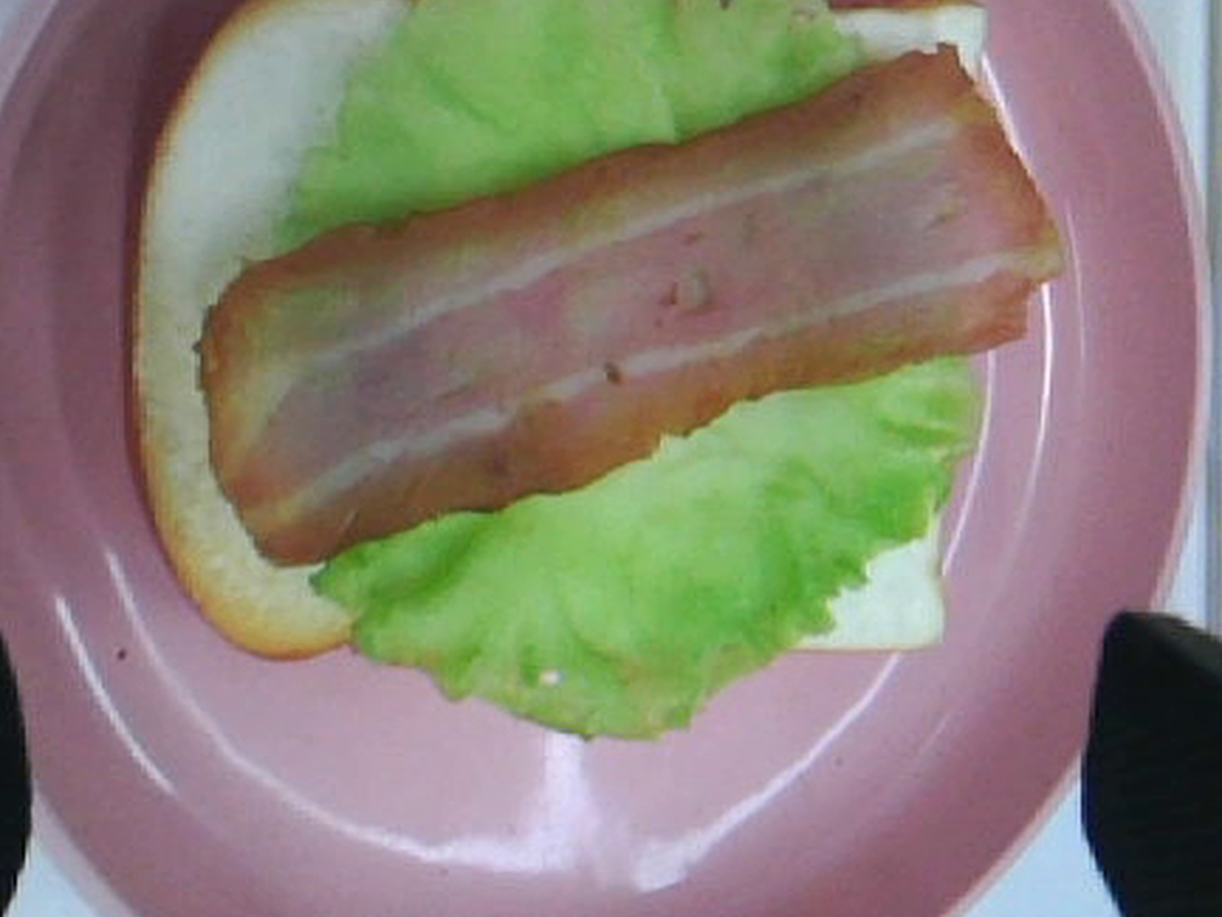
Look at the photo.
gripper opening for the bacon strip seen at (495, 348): 41 millimeters.
